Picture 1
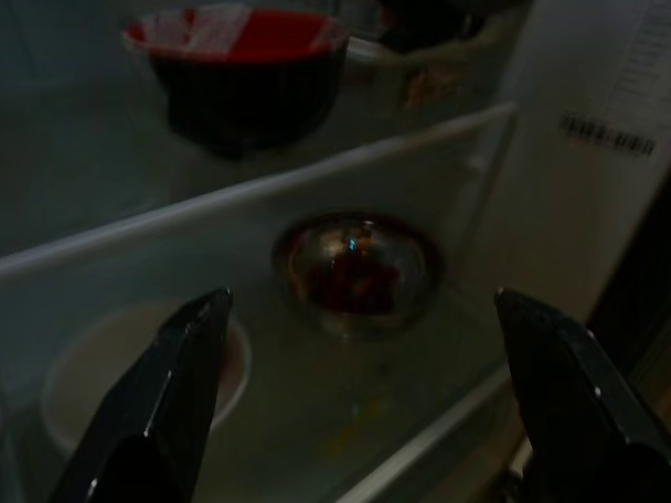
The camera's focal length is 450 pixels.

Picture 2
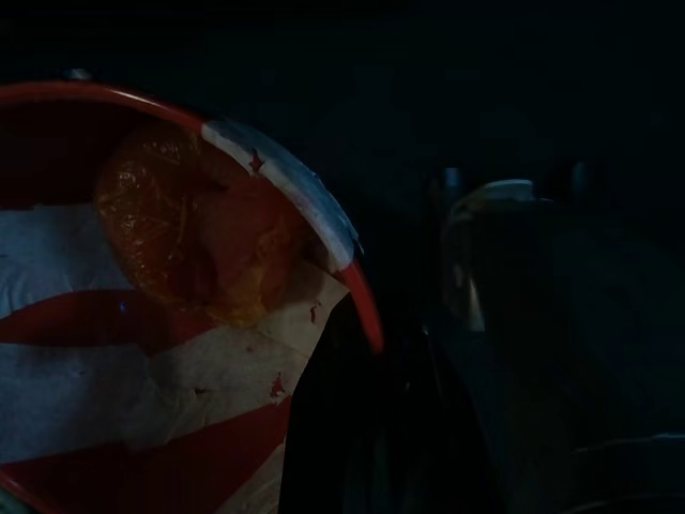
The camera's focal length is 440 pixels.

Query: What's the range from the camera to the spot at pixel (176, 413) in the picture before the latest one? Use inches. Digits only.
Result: 3
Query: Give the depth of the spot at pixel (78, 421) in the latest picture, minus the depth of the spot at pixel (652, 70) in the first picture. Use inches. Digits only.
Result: -7
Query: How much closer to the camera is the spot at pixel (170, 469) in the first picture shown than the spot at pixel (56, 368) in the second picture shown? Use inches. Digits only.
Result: 3
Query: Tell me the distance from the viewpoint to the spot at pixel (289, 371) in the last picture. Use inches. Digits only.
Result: 6
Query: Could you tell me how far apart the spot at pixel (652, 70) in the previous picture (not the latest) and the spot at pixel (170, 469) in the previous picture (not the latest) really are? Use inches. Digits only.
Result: 15
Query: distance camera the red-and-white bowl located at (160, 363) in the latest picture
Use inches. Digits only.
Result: 6
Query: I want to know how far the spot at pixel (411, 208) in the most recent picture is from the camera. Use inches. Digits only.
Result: 26
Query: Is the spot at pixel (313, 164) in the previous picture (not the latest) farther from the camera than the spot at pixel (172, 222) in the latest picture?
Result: Yes.
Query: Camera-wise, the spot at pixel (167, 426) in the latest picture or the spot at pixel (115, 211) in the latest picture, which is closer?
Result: spot at pixel (115, 211) in the latest picture
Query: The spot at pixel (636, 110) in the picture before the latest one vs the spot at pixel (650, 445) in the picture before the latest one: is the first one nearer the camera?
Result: No.
